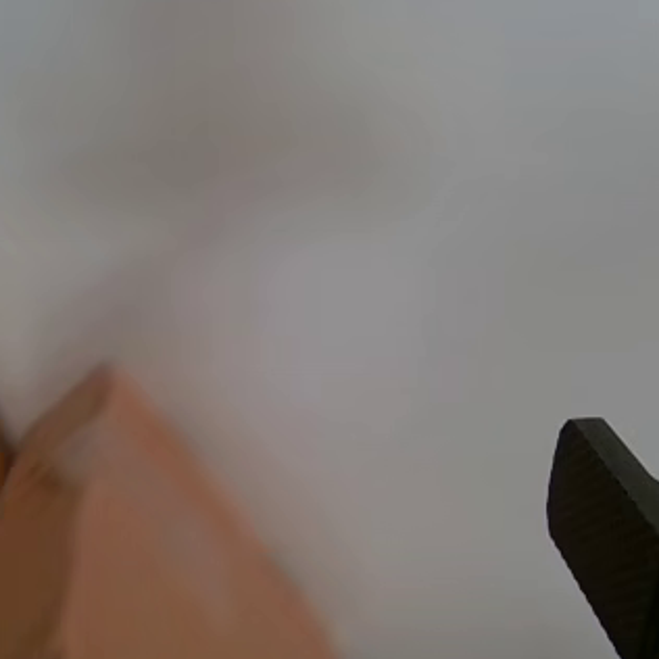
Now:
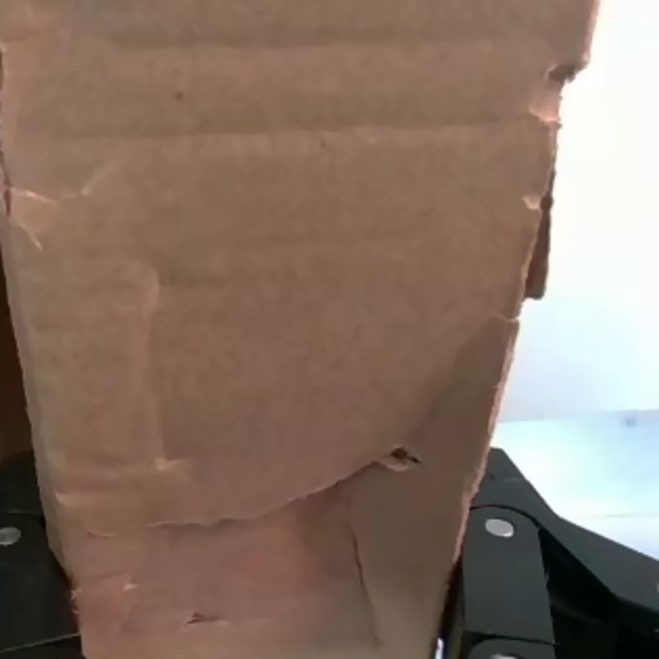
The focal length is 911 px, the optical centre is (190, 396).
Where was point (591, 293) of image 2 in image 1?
[541, 600]
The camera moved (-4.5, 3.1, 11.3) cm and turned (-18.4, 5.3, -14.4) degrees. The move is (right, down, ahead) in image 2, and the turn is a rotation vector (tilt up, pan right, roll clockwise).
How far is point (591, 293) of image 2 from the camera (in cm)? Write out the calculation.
In image 1: (541, 600)
Lens distortion: small
Corrected for the turn = (541, 600) rotated by (18.4, -5.3, 14.4) degrees = (416, 371)
Disparity in x = 416 - 591 = -175 px
Pixels from centre = 416 - 190 = 226 px
Depth = (focal length · move right - pixels from centre · move ahead) / disparity = (911 · (-4.5) - 226 · 11.3) / (-175) = (-4099.5 - 2553.8) / (-175) = -6653.3 / (-175) = 38.0 cm
